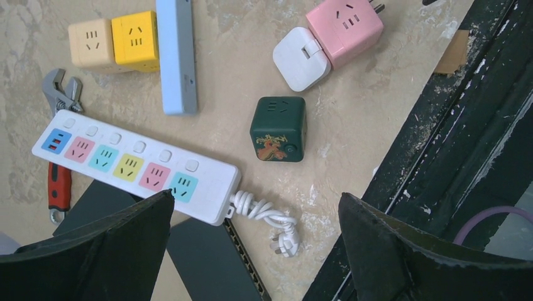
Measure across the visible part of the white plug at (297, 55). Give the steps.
Actual span ≈ 6.7 cm
Opposite edges: (285, 35), (315, 82)
Apparent span = √((315 − 285)² + (82 − 35)²) = 56 px
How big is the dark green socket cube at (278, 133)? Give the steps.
Actual span ≈ 7.4 cm
Opposite edges: (278, 96), (278, 160)
Apparent span = 160 − 96 = 64 px
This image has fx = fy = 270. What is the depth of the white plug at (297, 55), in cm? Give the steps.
Distance = focal length × actual span / apparent span = 270 × 6.7 / 56 = 32.3 cm
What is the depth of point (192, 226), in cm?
37.6
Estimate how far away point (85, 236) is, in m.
0.08
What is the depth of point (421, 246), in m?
0.08
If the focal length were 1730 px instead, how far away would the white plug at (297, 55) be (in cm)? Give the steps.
Distance = focal length × actual span / apparent span = 1730 × 6.7 / 56 = 207.0 cm
